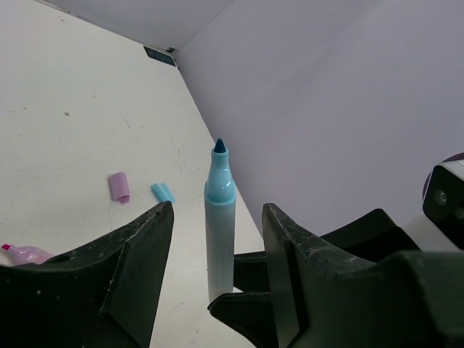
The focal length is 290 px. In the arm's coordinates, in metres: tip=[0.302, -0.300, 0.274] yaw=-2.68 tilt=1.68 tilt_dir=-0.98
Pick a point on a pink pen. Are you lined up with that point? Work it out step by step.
Pink pen: pixel (23, 255)
Where the gripper would land if lowered straight down: (2, 327)
Offset right in the picture ≈ -0.021 m (as if seen from straight overhead; perspective puts the point's pixel right of the landing spot)
Offset up in the picture ≈ 0.059 m
Picture right, in the arm's axes = (cos(yaw), sin(yaw)) = (cos(-2.68), sin(-2.68)) = (-0.895, -0.445)
Picture up, in the arm's axes = (-sin(yaw), cos(yaw)) = (0.445, -0.895)
Move = offset right * picture right + offset up * picture up = -0.021 * (-0.895, -0.445) + 0.059 * (0.445, -0.895) = (0.045, -0.043) m
New position = tip + move = (0.302, -0.300) + (0.045, -0.043) = (0.347, -0.343) m
Distance to move = sqrt(0.045^2 + (-0.043)^2) = 0.062 m
Lined up (within 0.02 m)? 0.062 >= 0.02, so no
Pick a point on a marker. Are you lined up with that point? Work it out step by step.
Marker: pixel (220, 186)
Where the gripper would land if lowered straight down: (2, 327)
Offset right in the picture ≈ -0.018 m (as if seen from straight overhead; perspective puts the point's pixel right of the landing spot)
Offset up in the picture ≈ -0.010 m (as if seen from straight overhead; perspective puts the point's pixel above the landing spot)
Picture right, in the arm's axes = (cos(yaw), sin(yaw)) = (cos(-2.68), sin(-2.68)) = (-0.895, -0.445)
Picture up, in the arm's axes = (-sin(yaw), cos(yaw)) = (0.445, -0.895)
Move = offset right * picture right + offset up * picture up = -0.018 * (-0.895, -0.445) + (-0.010) * (0.445, -0.895) = (0.012, 0.017) m
New position = tip + move = (0.302, -0.300) + (0.012, 0.017) = (0.314, -0.283) m
Distance to move = sqrt(0.012^2 + 0.017^2) = 0.021 m
Lined up (within 0.02 m)? 0.021 >= 0.02, so no
